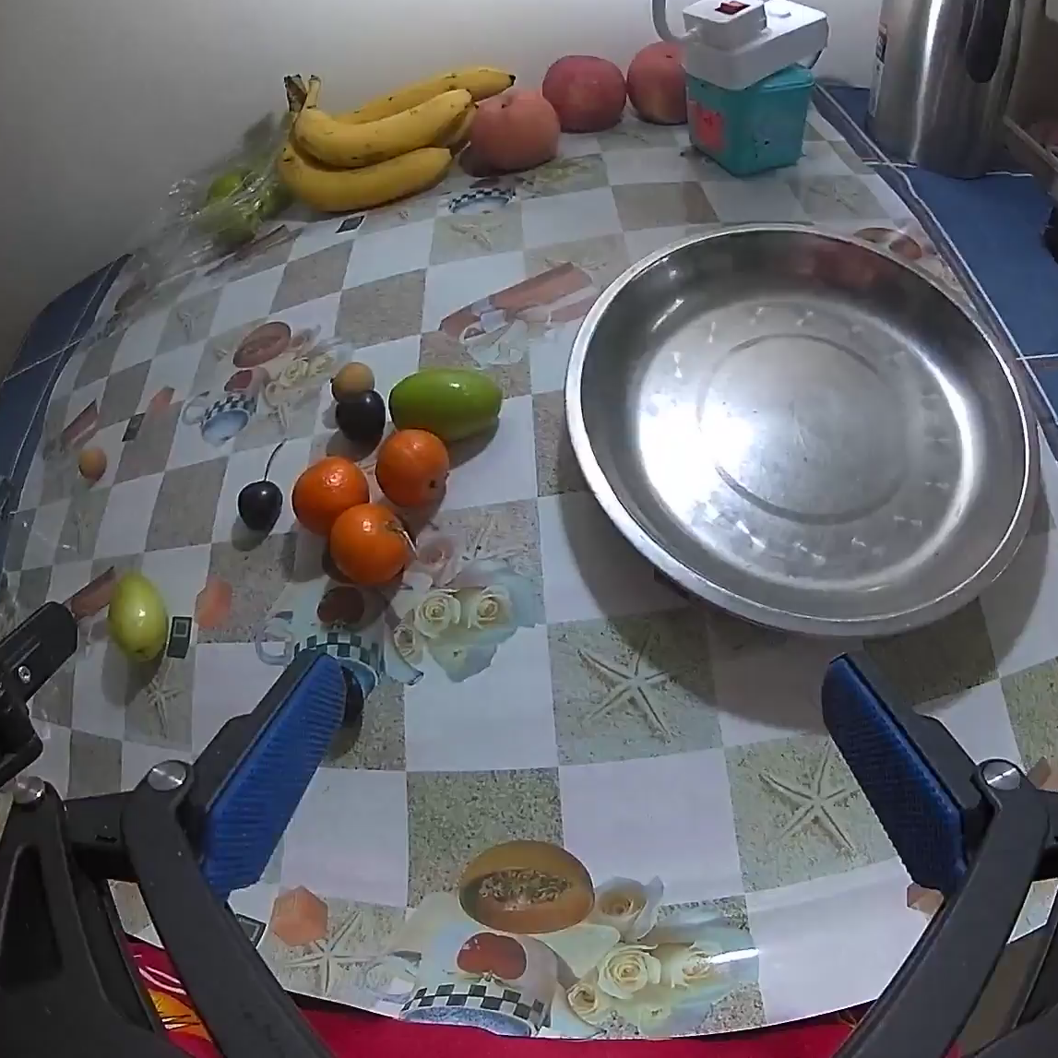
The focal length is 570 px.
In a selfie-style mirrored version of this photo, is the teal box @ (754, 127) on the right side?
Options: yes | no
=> no
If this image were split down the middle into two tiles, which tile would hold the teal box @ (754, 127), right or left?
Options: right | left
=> right
